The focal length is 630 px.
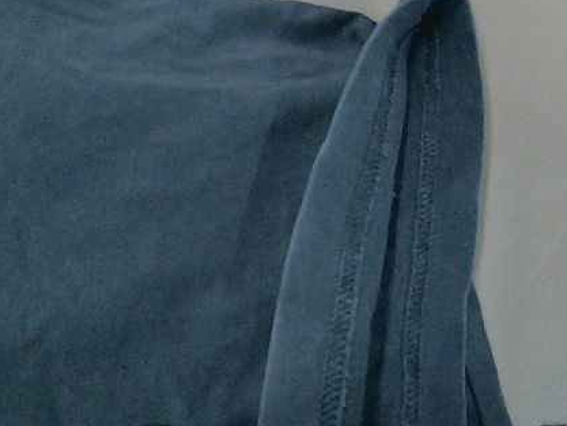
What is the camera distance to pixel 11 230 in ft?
0.692

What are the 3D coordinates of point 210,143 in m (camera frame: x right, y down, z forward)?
(-0.027, -0.026, 0.233)

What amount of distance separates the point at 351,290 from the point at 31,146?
0.123 meters

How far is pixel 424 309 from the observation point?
204mm

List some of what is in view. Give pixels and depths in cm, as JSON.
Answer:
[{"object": "raised hemmed strip", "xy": [356, 252], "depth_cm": 20.3}]

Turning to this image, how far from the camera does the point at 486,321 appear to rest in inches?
8.54

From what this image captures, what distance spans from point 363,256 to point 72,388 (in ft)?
0.319

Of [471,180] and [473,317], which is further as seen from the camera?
[471,180]

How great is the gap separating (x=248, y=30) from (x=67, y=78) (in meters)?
0.074

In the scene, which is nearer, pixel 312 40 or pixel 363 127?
pixel 363 127

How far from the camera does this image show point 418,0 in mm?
253

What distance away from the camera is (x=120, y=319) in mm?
199

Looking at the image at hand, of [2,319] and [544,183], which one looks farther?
[544,183]

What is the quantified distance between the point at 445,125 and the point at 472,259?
0.055m

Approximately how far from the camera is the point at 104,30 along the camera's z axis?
25.2 cm

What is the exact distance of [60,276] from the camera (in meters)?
0.204

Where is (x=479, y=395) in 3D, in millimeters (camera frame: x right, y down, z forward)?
(62, 58, 197)

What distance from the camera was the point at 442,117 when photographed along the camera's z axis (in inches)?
9.59
